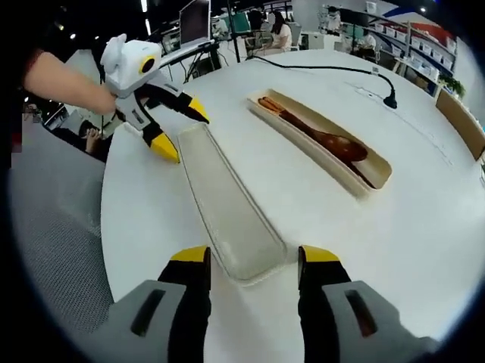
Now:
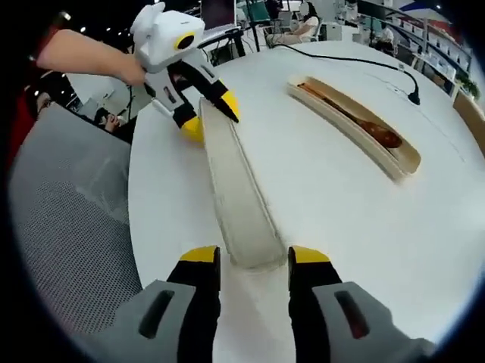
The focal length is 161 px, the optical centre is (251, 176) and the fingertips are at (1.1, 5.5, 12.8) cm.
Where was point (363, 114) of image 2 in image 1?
[323, 125]
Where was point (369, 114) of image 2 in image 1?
[330, 125]
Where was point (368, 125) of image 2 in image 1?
[328, 137]
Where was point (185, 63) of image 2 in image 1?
[150, 85]
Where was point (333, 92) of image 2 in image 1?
[292, 104]
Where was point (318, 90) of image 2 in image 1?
[279, 103]
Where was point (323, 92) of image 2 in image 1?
[284, 105]
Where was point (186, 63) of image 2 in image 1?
[150, 84]
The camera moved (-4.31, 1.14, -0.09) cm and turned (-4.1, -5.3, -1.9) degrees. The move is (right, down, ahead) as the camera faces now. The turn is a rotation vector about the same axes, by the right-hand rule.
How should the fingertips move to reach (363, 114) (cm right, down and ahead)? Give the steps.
In image 1: (323, 125)
Lens distortion: too large to triangulate
Depth ≈ 17.2 cm
Right of the camera ≈ 15.7 cm
Down from the camera ≈ -8.7 cm
From the fingertips = (right, down, depth) - fingertips = (15.7, -8.7, 17.2) - (1.1, 5.5, 12.8) = (14.6, -14.2, 4.4) cm
Would closing now pinch that exact spot? no
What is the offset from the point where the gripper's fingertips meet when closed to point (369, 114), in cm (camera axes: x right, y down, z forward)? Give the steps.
In image 1: (330, 125)
Lens distortion: too large to triangulate
Depth ≈ 16.3 cm
Right of the camera ≈ 16.1 cm
Down from the camera ≈ -8.5 cm
From the fingertips = (right, down, depth) - fingertips = (16.1, -8.5, 16.3) - (1.1, 5.5, 12.8) = (15.0, -14.0, 3.5) cm
Would closing now pinch that exact spot? no
